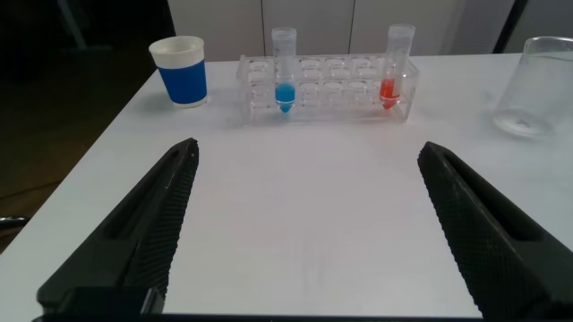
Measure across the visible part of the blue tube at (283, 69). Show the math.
Actual span ≈ 11.0 cm
Edge pixels: (283, 27), (283, 112)
Span in pixels = 112 − 27 = 85 px
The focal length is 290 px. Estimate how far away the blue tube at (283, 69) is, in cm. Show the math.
Depth = focal length × actual span ÷ span in pixels = 290 × 11.0 ÷ 85 = 37.5 cm
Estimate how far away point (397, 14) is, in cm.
113.0
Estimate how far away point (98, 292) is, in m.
0.060
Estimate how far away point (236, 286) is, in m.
0.237
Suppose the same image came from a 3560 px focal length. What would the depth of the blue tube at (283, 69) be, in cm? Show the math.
Depth = focal length × actual span ÷ span in pixels = 3560 × 11.0 ÷ 85 = 460.7 cm
